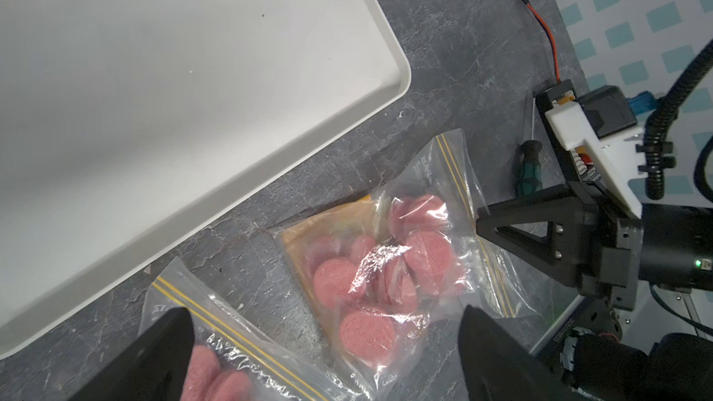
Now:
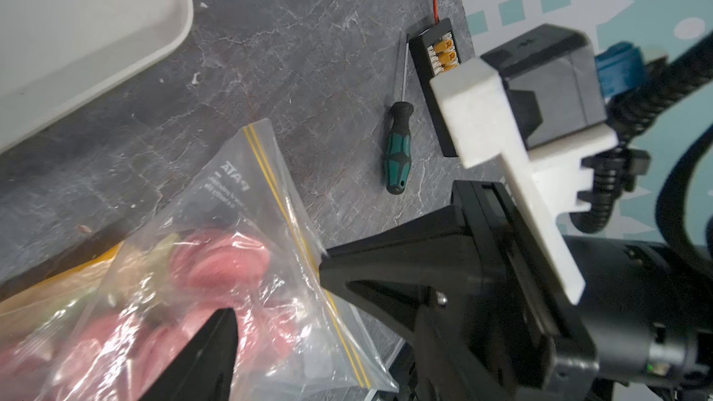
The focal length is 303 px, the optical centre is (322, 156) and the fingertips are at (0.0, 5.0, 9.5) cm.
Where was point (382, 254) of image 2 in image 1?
[521, 208]
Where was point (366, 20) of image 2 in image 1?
[501, 82]
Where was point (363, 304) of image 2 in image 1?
[508, 246]
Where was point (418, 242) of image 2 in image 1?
[543, 202]
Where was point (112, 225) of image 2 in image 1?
[360, 189]
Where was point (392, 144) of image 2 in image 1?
[525, 171]
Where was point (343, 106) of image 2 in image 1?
[485, 140]
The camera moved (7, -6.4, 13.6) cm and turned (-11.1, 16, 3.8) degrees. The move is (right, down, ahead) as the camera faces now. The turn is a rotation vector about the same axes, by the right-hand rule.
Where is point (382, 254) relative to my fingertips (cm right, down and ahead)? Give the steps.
Same point in image 1: (521, 208)
Lens distortion: small
With the camera's turn undone = (521, 208) rotated by (11.1, -16, -3.8) degrees = (416, 137)
Shift in y = 137 - 254 = -117 px
Pixels from centre = 137 - 156 = -19 px
Depth = (focal length * move down - pixels from centre * move ahead) / shift = (303 * (-6.4) - (-19) * 13.6) / (-117) = (-1939.2 - (-258.4)) / (-117) = -1680.8 / (-117) = 14.4 cm
Right of the camera: about 2.9 cm
Down from the camera: about 4.4 cm
Offset = (right, down, depth) - fingertips = (2.9, 4.4, 14.4) - (0.0, 5.0, 9.5) = (2.9, -0.6, 4.9) cm
Between the fingers? no
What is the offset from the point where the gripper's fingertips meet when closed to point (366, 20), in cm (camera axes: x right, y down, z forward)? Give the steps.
Same point in image 1: (501, 82)
Lens distortion: small
With the camera's turn undone = (501, 82) rotated by (11.1, -16, -3.8) degrees = (402, 19)
Shift in x = 402 - 366 = 36 px
Pixels from centre = 402 - 322 = 80 px
Depth = (focal length * move right - pixels from centre * move ahead) / shift = (303 * 7 - 80 * 13.6) / 36 = (2121 - 1088) / 36 = 1033 / 36 = 28.7 cm
Right of the camera: about 4.2 cm
Down from the camera: about -12.0 cm
Offset = (right, down, depth) - fingertips = (4.2, -12.0, 28.7) - (0.0, 5.0, 9.5) = (4.2, -17.0, 19.2) cm
Between the fingers? no
